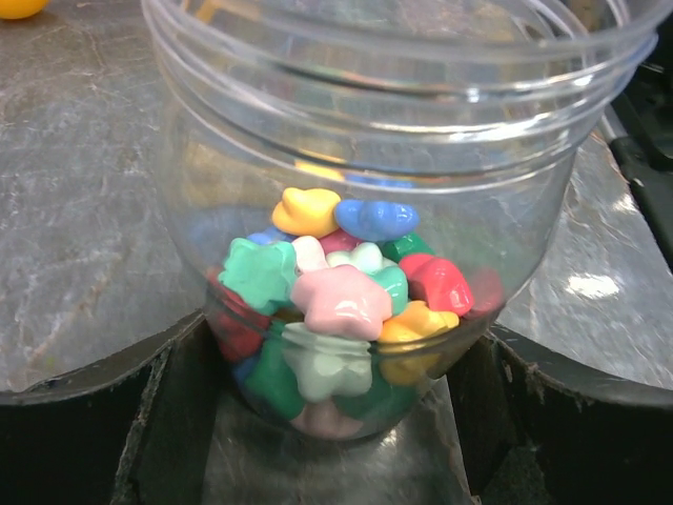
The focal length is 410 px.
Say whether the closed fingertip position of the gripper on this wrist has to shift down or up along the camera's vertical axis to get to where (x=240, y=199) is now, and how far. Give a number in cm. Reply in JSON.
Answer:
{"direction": "up", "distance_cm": 4.3}

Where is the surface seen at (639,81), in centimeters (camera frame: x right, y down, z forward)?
(18.9, -11.0, 25.9)

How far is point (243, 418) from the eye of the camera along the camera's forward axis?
0.14 m

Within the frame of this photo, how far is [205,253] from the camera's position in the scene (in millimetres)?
165

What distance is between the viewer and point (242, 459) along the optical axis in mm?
128

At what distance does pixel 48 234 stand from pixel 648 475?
0.20m

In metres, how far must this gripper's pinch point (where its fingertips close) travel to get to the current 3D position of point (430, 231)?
0.06

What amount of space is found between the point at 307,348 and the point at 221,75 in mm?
178

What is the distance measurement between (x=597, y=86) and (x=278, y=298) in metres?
0.26

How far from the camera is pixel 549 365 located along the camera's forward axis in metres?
0.09

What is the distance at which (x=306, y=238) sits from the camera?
0.342 ft

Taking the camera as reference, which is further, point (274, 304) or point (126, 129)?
point (126, 129)

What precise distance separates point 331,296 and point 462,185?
5.31 inches

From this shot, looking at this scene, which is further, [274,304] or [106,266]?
[106,266]

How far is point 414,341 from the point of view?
93mm

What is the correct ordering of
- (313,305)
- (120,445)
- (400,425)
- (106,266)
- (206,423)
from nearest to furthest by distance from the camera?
1. (120,445)
2. (313,305)
3. (206,423)
4. (400,425)
5. (106,266)

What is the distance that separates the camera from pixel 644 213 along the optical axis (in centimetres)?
20.6

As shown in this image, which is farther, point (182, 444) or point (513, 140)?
point (513, 140)

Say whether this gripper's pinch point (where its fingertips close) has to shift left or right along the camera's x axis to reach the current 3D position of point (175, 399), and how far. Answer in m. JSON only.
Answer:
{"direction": "left", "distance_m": 0.036}

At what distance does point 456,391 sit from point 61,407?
0.10 metres

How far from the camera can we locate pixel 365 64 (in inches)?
9.97

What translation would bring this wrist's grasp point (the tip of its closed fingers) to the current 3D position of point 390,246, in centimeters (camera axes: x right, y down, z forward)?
(1.4, -2.1, -4.1)

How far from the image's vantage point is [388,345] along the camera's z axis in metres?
0.09

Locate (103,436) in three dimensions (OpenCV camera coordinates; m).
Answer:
(-0.038, 0.029, 0.065)

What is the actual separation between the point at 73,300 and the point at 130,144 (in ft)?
0.28

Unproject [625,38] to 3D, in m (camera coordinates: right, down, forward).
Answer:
(0.178, -0.136, 0.257)

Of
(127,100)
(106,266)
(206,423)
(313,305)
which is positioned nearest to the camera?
(313,305)
